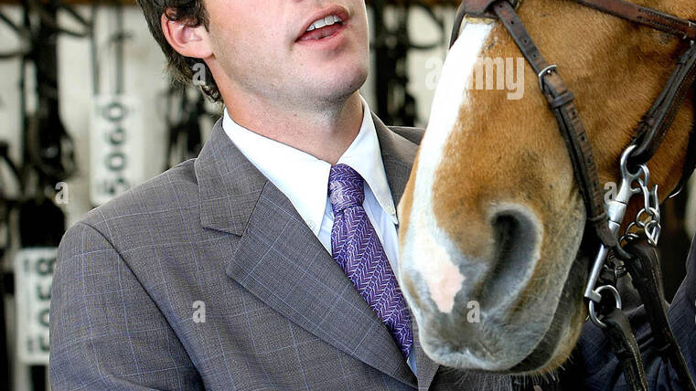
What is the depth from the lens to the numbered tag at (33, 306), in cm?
274.4
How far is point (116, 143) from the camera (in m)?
2.848
